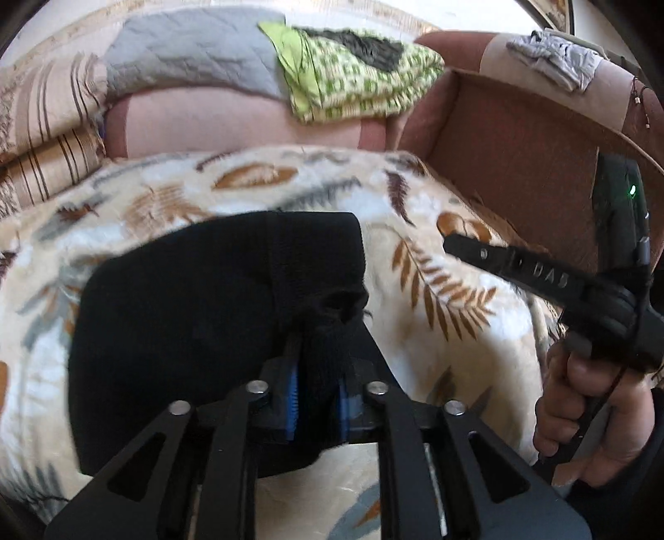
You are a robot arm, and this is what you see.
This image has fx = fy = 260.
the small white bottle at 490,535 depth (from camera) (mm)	not visible
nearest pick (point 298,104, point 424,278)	point 424,278
